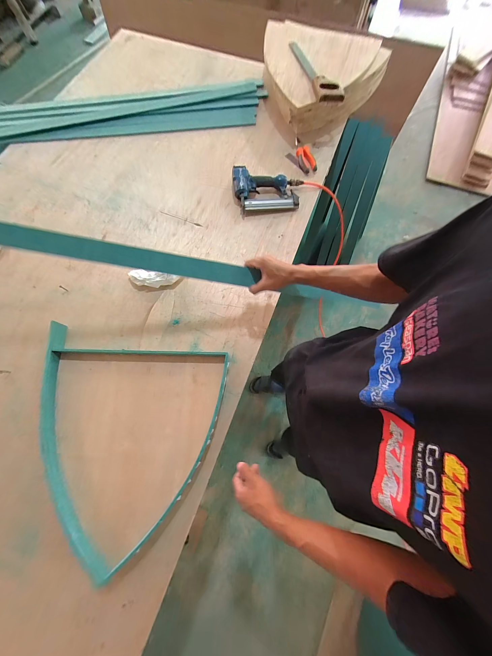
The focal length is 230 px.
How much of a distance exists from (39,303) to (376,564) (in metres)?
1.01

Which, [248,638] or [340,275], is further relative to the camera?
[248,638]

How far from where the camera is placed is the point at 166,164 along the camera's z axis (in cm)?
86.2

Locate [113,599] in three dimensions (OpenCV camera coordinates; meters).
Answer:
(-0.291, 0.598, 0.499)

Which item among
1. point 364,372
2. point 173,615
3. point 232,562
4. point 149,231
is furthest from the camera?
point 232,562

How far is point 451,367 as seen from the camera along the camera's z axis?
0.19 metres

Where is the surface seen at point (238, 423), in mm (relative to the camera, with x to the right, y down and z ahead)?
(-45, 570, 1357)

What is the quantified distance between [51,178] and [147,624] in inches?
52.62

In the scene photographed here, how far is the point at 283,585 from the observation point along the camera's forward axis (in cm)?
124.0

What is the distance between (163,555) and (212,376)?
404 mm

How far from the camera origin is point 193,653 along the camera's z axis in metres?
1.03

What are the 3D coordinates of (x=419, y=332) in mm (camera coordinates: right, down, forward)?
(188, 5, 246)

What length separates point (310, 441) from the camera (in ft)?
1.46

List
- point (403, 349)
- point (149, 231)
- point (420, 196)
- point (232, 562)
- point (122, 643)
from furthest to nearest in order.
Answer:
point (420, 196), point (232, 562), point (149, 231), point (122, 643), point (403, 349)

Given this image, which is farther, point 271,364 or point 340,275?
point 271,364

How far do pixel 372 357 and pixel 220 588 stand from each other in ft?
5.13

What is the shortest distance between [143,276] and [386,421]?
69.3 cm

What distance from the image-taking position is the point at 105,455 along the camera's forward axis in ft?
1.83

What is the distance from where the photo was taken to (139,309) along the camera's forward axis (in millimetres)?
705

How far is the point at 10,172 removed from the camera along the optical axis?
2.782 ft

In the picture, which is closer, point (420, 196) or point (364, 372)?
point (364, 372)

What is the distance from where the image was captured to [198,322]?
69.2 centimetres

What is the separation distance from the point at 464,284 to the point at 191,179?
0.90 metres
